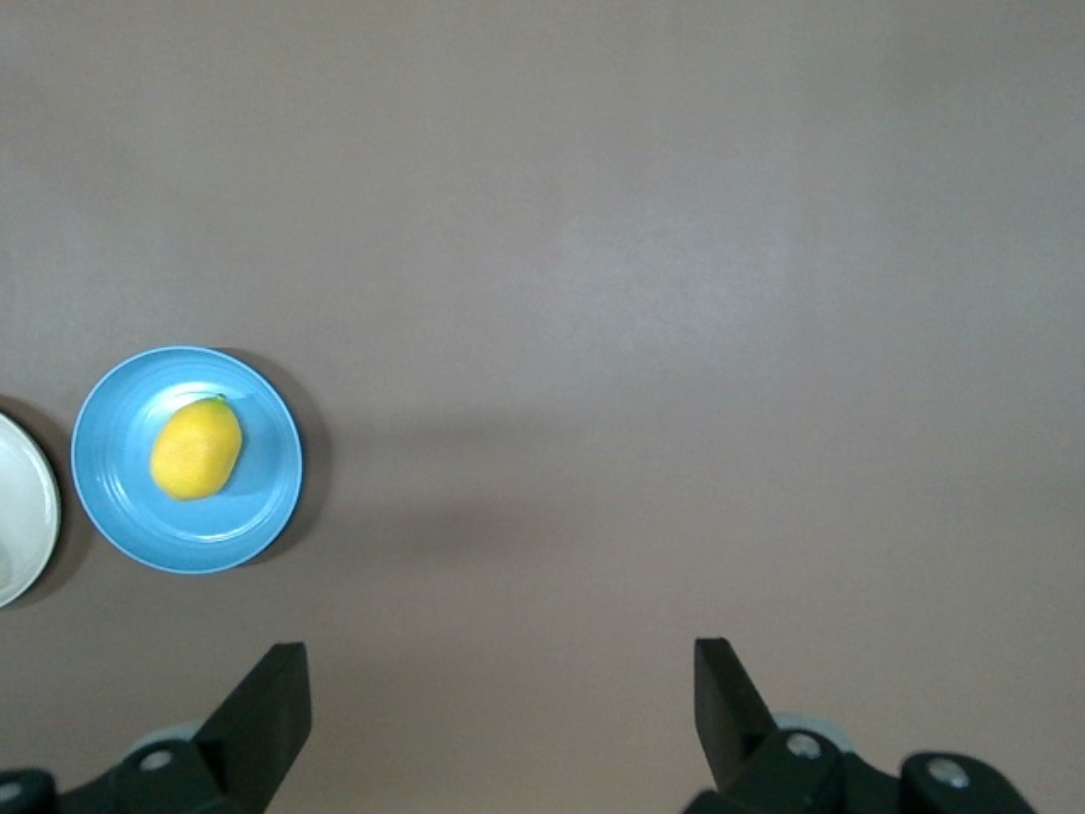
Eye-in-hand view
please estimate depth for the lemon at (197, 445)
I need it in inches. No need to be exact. About 20 in.
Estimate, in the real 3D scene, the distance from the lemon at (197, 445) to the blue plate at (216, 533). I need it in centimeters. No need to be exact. Looks like 10 cm.
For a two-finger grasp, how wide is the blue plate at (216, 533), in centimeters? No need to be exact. The blue plate at (216, 533): about 19 cm.
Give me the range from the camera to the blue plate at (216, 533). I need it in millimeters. I'd estimate 575 mm.
